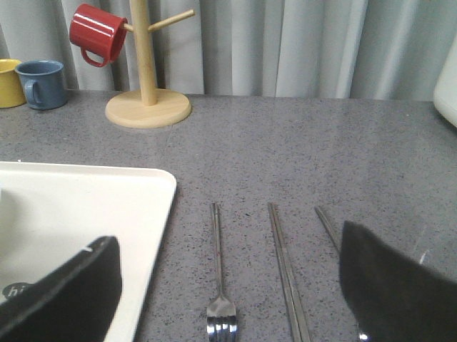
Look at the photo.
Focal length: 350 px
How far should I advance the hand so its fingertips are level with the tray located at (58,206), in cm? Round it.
Around 26 centimeters.
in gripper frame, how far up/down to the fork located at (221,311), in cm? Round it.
Down 15 centimeters.
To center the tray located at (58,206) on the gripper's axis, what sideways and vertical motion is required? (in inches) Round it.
Left 8 inches; down 5 inches.
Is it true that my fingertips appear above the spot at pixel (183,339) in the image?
Yep.
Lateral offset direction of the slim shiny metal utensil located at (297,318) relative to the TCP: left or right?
Right.
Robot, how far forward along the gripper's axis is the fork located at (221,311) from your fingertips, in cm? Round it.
Around 14 centimeters.
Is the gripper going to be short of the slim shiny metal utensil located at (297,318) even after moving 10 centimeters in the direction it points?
Yep.
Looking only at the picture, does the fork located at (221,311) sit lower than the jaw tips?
Yep.
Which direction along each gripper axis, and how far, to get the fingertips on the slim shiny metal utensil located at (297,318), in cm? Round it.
Right 6 centimeters; down 16 centimeters; forward 13 centimeters.
